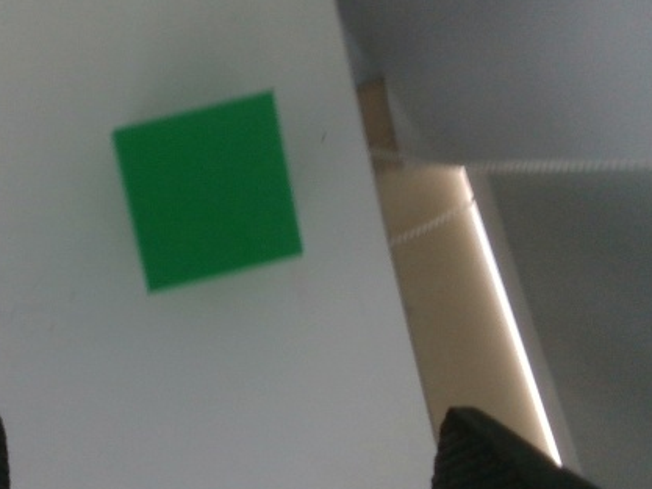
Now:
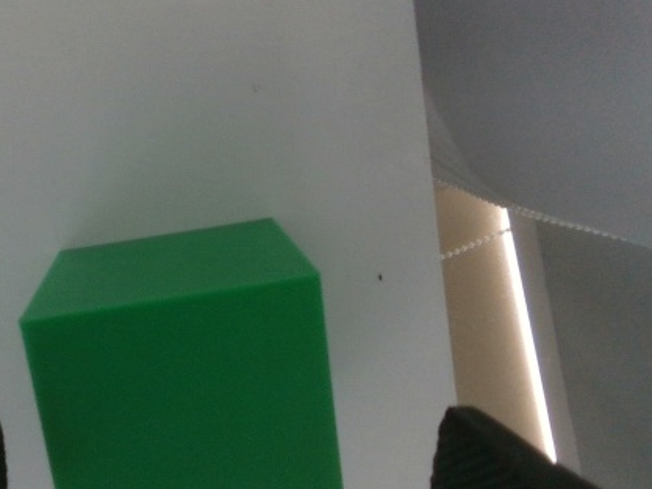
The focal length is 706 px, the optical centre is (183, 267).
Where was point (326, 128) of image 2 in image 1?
[278, 41]
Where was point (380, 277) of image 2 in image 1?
[324, 138]
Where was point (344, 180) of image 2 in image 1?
[293, 74]
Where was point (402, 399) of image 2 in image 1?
[348, 224]
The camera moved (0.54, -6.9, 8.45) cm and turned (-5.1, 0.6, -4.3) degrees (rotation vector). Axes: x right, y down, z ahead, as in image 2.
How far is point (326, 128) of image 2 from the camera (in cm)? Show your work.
Match in image 1: (278, 41)
Lens distortion: small
Corrected for the turn = (278, 41) rotated by (5.1, -0.6, 4.3) degrees = (293, -22)
Disparity in y = -22 − 128 = -150 px
Pixels from centre = -22 − 267 = -289 px
Depth = (focal length × move down − pixels from centre × move ahead) ÷ disparity = (706 × (-6.9) − (-289) × 8.45) ÷ (-150) = (-4871.4 − (-2442.05)) ÷ (-150) = -2429.35 ÷ (-150) = 16.2 cm
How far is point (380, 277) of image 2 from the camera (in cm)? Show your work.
Match in image 1: (324, 138)
Lens distortion: small
Corrected for the turn = (324, 138) rotated by (5.1, -0.6, 4.3) degrees = (331, 83)
Disparity in y = 83 − 277 = -194 px
Pixels from centre = 83 − 267 = -184 px
Depth = (focal length × move down − pixels from centre × move ahead) ÷ disparity = (706 × (-6.9) − (-184) × 8.45) ÷ (-194) = (-4871.4 − (-1554.8)) ÷ (-194) = -3316.6 ÷ (-194) = 17.1 cm
